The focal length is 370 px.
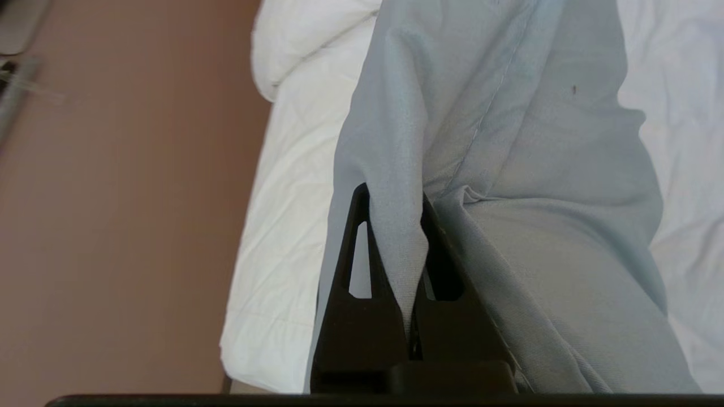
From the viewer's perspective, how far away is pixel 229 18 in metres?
1.970

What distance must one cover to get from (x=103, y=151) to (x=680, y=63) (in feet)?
5.583

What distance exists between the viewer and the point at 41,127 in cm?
126.3

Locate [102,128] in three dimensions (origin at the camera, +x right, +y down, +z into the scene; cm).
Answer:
(-101.9, -30.2, 141.0)

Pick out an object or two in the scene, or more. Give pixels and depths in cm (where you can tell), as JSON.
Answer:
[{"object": "bed", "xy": [283, 186], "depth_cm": 90.6}, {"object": "penguin pillow", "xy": [509, 141]}]

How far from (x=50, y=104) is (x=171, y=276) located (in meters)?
0.773

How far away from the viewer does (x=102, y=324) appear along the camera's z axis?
1.320m

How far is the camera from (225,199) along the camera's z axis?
5.898ft

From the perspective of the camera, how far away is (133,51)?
154.5 centimetres

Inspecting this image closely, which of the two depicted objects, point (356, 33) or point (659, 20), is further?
point (356, 33)

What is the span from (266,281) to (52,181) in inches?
39.70

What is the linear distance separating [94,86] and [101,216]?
0.510 meters

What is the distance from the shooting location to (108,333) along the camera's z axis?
1.332 m

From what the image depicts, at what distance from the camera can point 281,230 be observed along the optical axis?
85.1 centimetres

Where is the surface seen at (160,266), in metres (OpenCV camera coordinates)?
(-0.843, 0.254, 1.508)

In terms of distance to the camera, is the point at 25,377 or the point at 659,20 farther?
the point at 25,377

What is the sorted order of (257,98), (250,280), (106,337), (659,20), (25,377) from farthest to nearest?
1. (257,98)
2. (106,337)
3. (25,377)
4. (250,280)
5. (659,20)

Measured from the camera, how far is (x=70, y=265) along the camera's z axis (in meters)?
1.270
